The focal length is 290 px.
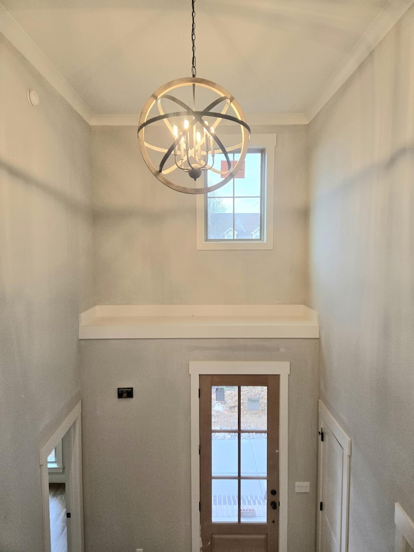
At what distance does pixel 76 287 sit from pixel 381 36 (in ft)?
9.22

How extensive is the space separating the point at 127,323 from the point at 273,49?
248 centimetres

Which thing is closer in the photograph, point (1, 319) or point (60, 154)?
point (1, 319)

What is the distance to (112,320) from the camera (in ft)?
9.92

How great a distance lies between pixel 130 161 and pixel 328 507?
3.67 metres

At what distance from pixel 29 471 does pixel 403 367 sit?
2.31 meters

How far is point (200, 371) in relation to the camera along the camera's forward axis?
275 centimetres

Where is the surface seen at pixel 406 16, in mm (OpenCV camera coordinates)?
(1012, -1316, 1486)

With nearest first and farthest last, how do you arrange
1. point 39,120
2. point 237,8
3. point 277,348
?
point 237,8, point 39,120, point 277,348

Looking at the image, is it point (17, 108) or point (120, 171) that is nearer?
point (17, 108)

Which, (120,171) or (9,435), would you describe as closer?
(9,435)

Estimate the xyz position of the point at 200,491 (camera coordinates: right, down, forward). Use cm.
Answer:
(-6, 204, 278)

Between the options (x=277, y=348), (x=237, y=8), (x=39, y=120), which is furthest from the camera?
(x=277, y=348)

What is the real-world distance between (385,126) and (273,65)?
991 millimetres

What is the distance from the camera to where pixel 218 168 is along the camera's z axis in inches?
125

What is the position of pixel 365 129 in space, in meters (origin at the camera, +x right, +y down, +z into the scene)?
(1.01, -0.94, 1.88)

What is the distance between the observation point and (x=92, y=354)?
2740mm

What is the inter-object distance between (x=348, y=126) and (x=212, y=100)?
1.20 meters

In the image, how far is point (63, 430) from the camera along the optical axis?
2324 millimetres

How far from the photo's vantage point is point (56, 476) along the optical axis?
420 cm

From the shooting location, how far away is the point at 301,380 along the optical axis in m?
2.75

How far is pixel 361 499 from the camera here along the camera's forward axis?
193 cm

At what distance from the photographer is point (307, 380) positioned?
2.74 metres
